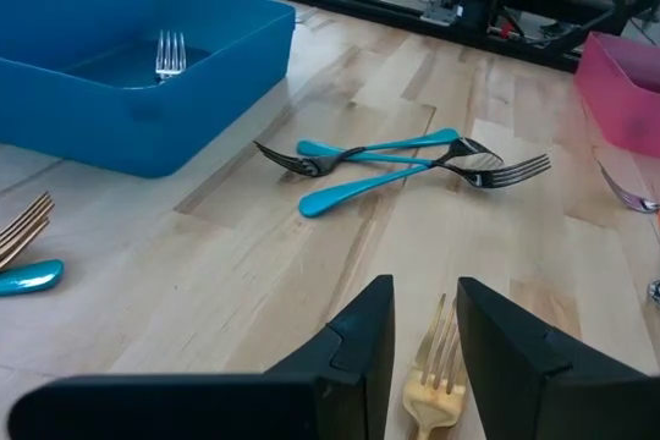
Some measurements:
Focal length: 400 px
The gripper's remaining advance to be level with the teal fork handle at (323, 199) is 167 mm.
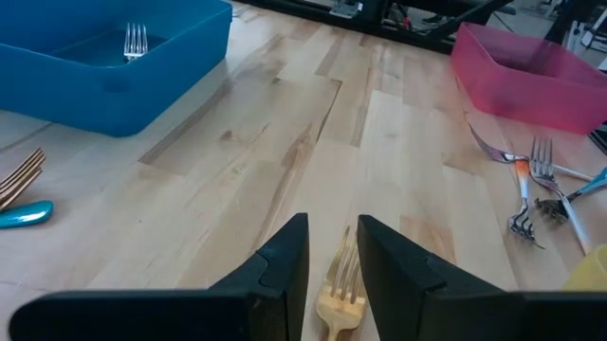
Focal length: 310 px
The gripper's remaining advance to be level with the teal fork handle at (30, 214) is 74 mm.
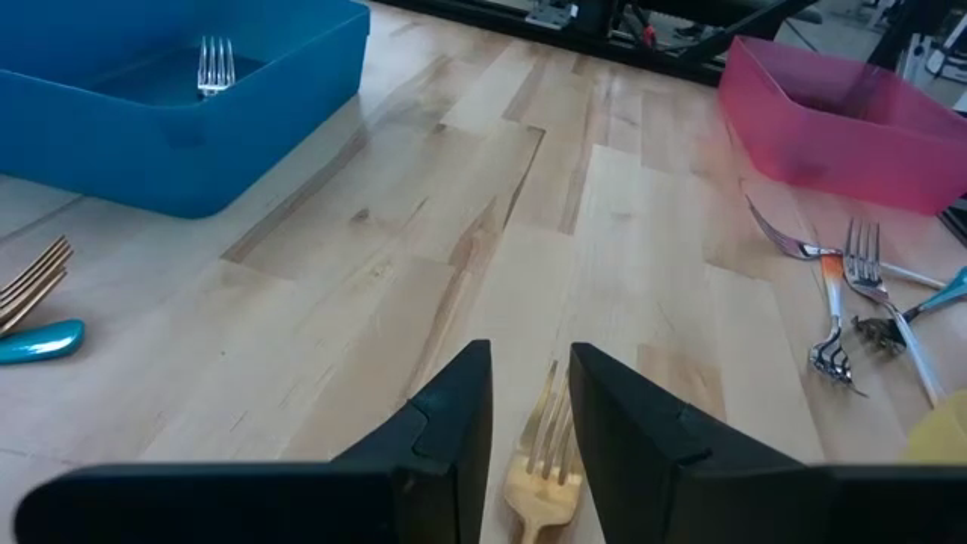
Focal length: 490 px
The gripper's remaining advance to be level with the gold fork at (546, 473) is 53 mm.
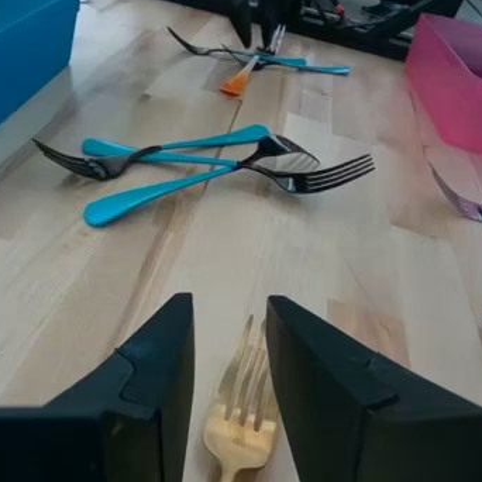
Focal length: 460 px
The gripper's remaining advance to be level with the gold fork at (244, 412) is 60 mm.
